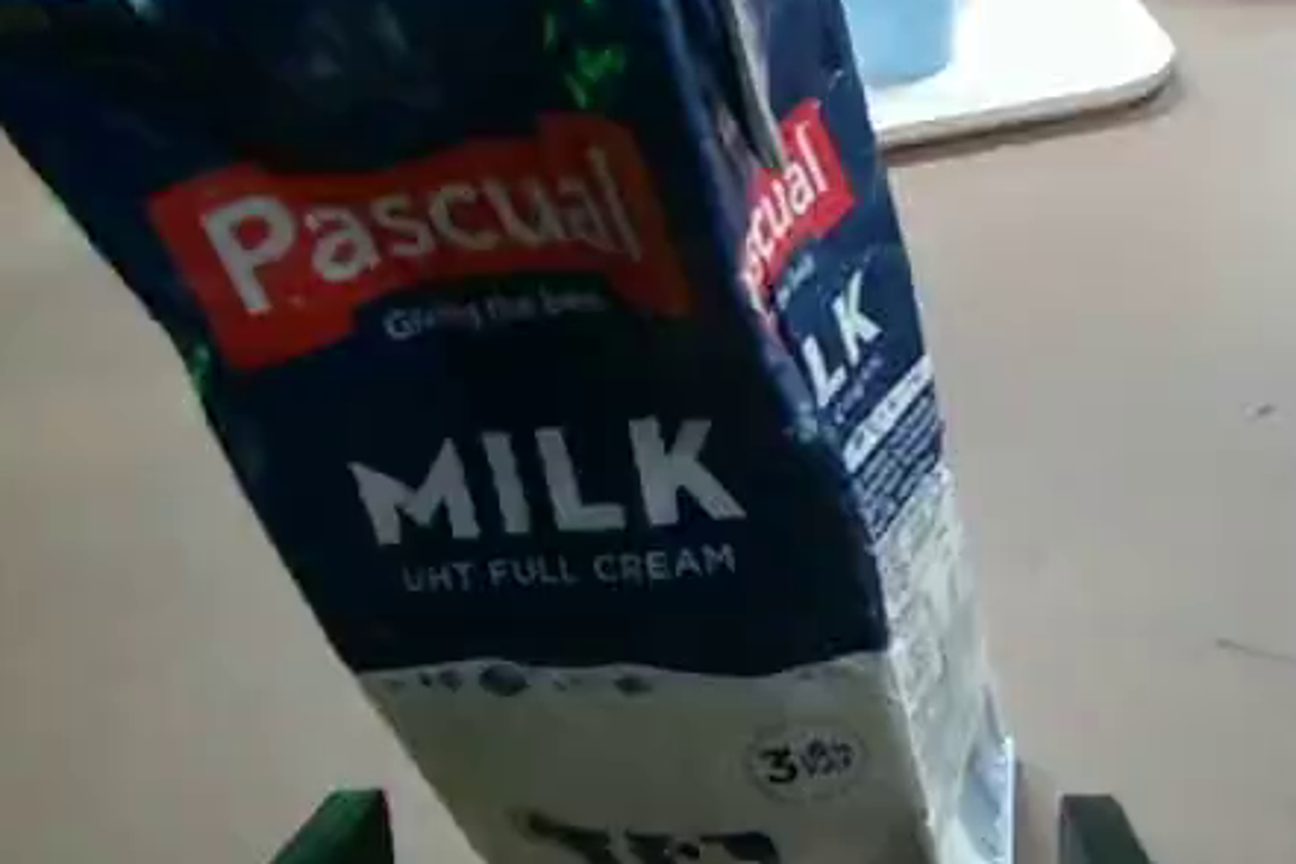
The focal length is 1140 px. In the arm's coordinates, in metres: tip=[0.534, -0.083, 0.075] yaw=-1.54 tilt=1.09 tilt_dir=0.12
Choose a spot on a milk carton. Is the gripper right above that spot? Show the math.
Milk carton: at (589, 377)
Going straight down, the gripper lands at: (734, 806)
Offset right in the picture ~ 0.002 m
Offset up in the picture ~ -0.001 m
Picture right, in the arm's axes = (cos(yaw), sin(yaw)) = (cos(-1.54), sin(-1.54)) = (0.031, -1.000)
Picture up, in the arm's axes = (-sin(yaw), cos(yaw)) = (1.000, 0.031)
Move = offset right * picture right + offset up * picture up = 0.002 * (0.031, -1.000) + (-0.001) * (1.000, 0.031) = (-0.001, -0.002) m
Target = tip + move = (0.534, -0.083) + (-0.001, -0.002) = (0.533, -0.085) m
Length of the move = sqrt((-0.001)**2 + (-0.002)**2) = 0.002 m
Lined up (within 0.02 m)? 0.002 < 0.02, so yes
